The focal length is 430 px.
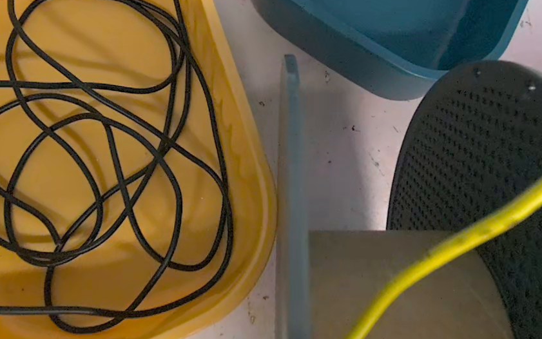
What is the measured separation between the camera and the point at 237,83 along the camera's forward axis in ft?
0.677

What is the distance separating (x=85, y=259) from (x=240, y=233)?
0.278 feet

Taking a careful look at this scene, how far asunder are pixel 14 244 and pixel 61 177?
39 mm

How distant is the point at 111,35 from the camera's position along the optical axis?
27.2 cm

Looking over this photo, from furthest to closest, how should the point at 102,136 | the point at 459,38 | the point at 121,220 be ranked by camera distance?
1. the point at 459,38
2. the point at 102,136
3. the point at 121,220

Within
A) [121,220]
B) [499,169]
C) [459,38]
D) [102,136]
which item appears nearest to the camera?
[499,169]

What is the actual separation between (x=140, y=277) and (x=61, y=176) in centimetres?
7.0

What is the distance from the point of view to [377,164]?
10.92 inches

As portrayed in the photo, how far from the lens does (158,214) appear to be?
0.254 metres

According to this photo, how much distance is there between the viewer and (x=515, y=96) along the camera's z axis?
114mm

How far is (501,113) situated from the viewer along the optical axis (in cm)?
12.2

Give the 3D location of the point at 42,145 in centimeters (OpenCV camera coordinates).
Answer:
(-13.0, -1.3, 25.5)

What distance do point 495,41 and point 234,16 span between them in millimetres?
161

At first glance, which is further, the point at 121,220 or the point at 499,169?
the point at 121,220

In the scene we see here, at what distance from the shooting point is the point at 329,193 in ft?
0.887

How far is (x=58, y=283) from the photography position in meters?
0.243

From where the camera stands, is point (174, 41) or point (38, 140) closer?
point (38, 140)

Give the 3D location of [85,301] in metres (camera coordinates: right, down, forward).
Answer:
(-0.099, 0.066, 0.243)

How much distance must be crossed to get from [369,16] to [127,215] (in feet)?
0.645

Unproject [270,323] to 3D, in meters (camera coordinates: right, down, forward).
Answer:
(0.000, 0.082, 0.255)

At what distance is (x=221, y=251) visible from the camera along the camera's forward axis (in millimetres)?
255

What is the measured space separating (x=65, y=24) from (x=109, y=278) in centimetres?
14.6

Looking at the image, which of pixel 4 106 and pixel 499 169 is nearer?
pixel 499 169
